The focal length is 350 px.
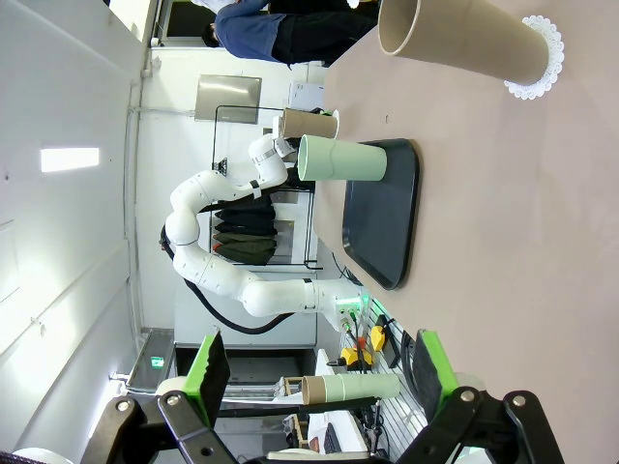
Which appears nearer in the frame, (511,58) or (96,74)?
(511,58)

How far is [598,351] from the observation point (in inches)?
8.17

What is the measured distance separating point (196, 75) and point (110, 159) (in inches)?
55.02

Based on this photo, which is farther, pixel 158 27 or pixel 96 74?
pixel 158 27

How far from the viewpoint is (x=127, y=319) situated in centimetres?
362.6

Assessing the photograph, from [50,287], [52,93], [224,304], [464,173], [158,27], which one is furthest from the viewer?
[224,304]

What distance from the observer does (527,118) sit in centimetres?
29.6

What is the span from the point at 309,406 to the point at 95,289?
275.5 cm

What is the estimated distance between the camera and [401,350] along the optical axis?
0.840 m

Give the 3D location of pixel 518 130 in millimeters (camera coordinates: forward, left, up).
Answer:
(311, -217, 115)

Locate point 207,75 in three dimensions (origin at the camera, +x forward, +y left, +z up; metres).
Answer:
(3.599, 1.189, 1.880)

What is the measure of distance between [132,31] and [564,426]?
4.164 metres

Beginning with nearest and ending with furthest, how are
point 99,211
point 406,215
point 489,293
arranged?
point 489,293, point 406,215, point 99,211

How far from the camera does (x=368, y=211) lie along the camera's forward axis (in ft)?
2.386

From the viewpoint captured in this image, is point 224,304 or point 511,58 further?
point 224,304

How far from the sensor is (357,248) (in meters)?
0.795

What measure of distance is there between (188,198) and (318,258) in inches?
144.17

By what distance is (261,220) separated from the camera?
434.5 cm

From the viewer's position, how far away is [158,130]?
3638 millimetres

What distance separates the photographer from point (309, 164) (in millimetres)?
602

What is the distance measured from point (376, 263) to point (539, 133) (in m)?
0.431

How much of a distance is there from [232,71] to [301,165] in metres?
3.615

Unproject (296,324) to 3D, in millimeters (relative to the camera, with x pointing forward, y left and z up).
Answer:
(4624, 201, -1129)
